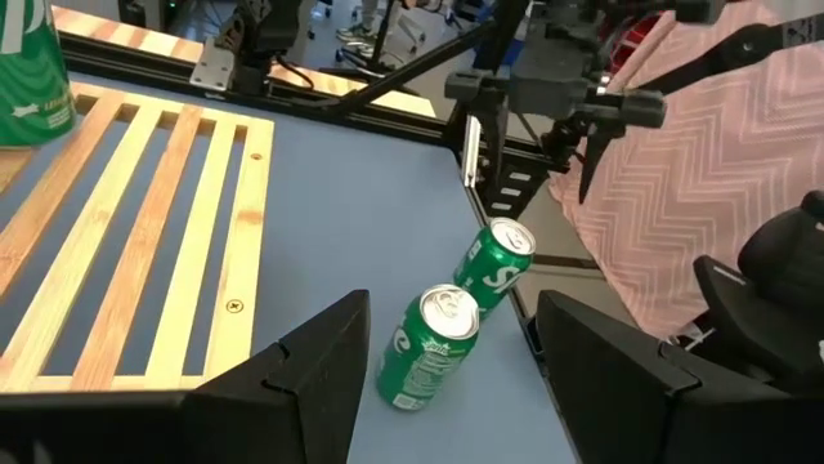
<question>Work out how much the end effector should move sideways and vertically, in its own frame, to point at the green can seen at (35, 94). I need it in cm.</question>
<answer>Go 22.0cm left and 5.1cm up.</answer>
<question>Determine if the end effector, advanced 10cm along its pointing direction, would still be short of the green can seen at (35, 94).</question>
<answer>Yes</answer>
